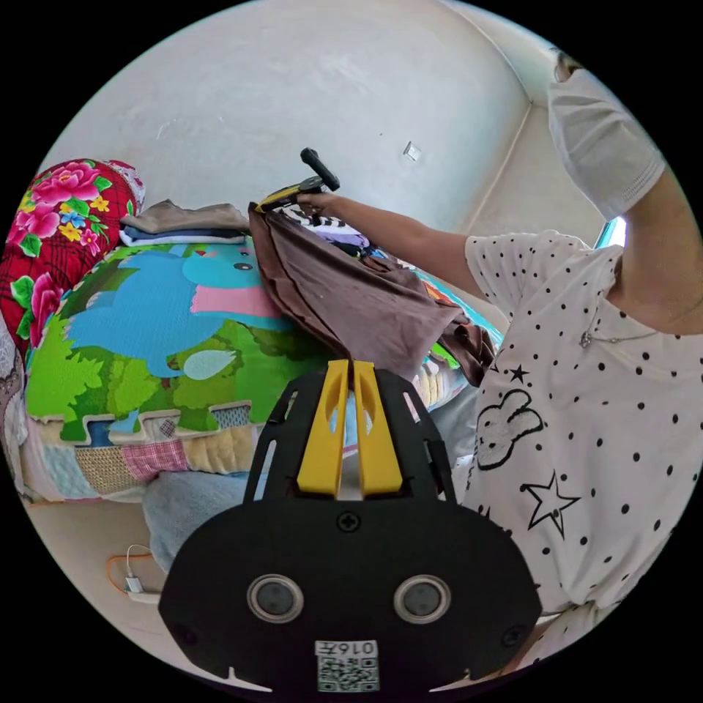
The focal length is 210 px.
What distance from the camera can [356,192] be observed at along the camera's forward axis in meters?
1.086

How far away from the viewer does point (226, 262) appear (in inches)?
18.58

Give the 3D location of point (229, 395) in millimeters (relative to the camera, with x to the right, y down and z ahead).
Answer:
(-162, 47, 232)

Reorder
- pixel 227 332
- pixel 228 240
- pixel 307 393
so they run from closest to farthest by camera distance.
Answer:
pixel 307 393 < pixel 227 332 < pixel 228 240

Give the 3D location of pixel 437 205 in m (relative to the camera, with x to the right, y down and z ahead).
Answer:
(0.723, -1.362, 1.450)

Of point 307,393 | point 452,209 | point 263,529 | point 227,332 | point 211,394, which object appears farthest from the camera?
point 452,209

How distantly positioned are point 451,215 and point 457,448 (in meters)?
2.078

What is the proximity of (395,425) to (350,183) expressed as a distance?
4.792ft

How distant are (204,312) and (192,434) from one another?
224 mm

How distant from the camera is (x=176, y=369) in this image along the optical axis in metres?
0.215

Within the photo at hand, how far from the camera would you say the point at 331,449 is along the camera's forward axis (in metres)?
0.072

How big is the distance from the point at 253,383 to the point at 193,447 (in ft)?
0.384

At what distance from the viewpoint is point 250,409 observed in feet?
0.773

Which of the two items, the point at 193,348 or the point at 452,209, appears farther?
the point at 452,209

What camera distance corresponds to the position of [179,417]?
0.608ft

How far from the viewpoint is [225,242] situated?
0.562 m

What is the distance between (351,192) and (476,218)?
5.239ft

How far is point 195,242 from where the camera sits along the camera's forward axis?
1.626ft

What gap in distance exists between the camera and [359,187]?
1.058 metres

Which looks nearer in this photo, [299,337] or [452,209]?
[299,337]

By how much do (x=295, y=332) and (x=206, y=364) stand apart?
0.534ft

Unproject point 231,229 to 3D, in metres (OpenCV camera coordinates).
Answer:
(-0.435, -0.452, 0.560)

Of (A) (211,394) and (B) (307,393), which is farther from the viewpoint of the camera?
(A) (211,394)
